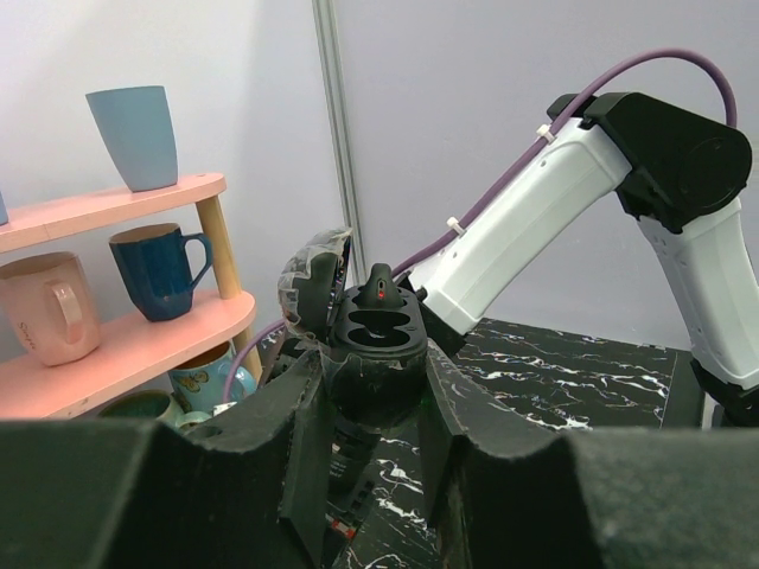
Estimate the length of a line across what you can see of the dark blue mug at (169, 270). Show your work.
Real size ≈ 11.6 cm
Edge pixels: (154, 225), (183, 313)
Apparent size = sqrt((183 - 154)^2 + (313 - 225)^2) = 93 px
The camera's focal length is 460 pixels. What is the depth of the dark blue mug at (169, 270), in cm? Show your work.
Depth = focal length * real size / apparent size = 460 * 11.6 / 93 = 57.4 cm
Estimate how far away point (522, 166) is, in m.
0.36
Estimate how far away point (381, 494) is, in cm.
53.7
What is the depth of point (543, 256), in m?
0.87
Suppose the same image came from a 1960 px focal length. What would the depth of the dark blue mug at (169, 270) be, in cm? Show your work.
Depth = focal length * real size / apparent size = 1960 * 11.6 / 93 = 244.5 cm
